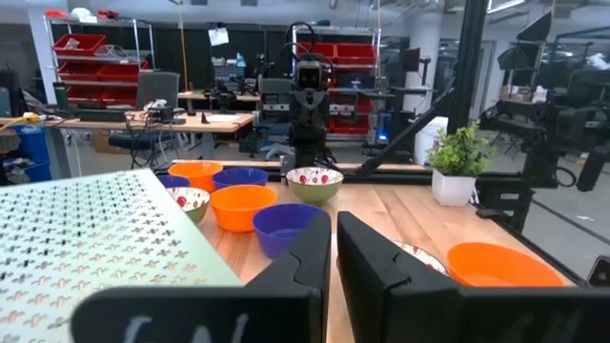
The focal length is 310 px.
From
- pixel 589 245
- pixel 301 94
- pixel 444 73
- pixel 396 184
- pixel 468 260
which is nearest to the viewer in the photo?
pixel 468 260

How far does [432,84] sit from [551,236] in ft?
7.854

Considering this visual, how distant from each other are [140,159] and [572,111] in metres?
2.833

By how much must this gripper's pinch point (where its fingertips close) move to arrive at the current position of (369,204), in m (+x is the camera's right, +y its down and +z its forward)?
(0.123, 0.044, 0.556)

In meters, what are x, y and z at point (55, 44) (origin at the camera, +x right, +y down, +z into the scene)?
(-3.183, -1.654, 3.861)

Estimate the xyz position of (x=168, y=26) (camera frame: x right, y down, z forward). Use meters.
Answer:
(-1.850, -1.978, 4.066)

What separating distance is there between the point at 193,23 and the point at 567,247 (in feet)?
15.318

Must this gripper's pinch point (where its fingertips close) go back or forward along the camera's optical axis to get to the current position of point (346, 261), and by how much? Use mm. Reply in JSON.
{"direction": "back", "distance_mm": 21}

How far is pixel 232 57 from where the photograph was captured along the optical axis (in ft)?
13.811

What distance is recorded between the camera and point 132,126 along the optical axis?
1945 mm

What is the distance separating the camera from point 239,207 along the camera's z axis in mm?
599

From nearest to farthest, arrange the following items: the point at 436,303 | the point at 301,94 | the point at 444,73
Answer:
the point at 436,303
the point at 301,94
the point at 444,73

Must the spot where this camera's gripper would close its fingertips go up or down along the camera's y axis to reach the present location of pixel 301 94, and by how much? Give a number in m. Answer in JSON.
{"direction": "up", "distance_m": 0.167}

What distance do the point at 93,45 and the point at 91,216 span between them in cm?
486.8

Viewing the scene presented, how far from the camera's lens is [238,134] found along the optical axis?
7.678 ft

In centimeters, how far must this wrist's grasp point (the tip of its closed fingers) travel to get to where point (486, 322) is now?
7.5

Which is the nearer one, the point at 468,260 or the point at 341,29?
the point at 468,260

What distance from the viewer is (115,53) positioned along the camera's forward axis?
4038 mm

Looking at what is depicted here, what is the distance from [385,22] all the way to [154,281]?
186.70 inches

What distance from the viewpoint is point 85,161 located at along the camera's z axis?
10.744ft

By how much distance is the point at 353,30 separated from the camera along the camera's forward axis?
4.137 metres

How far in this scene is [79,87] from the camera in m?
4.045

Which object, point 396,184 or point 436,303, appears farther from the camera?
point 396,184

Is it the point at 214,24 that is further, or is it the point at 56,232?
the point at 214,24

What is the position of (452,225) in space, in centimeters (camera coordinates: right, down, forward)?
(27.3, 9.5, 58.1)

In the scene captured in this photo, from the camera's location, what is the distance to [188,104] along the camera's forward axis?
12.503 ft

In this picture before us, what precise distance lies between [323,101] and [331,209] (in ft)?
0.711
